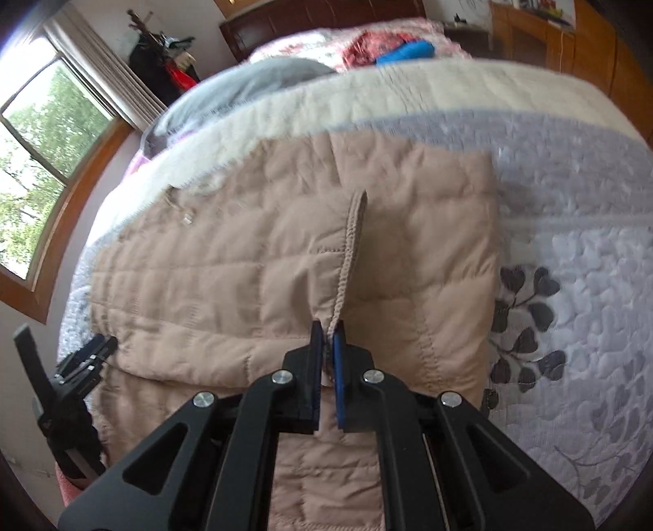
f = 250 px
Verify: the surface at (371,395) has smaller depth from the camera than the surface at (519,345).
Yes.

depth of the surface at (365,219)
I'd say 6.0 inches.

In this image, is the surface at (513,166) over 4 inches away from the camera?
Yes.

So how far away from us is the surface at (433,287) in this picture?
The surface at (433,287) sits about 5.0 inches away.

